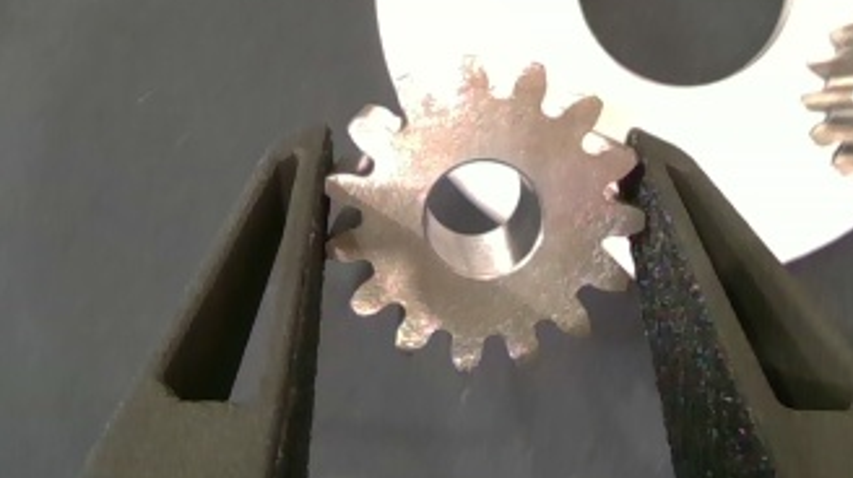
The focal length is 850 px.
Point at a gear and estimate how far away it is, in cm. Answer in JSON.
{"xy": [485, 281], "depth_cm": 11.1}
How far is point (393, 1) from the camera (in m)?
0.196
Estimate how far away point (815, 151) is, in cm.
19.3
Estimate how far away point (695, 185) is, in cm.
10.6
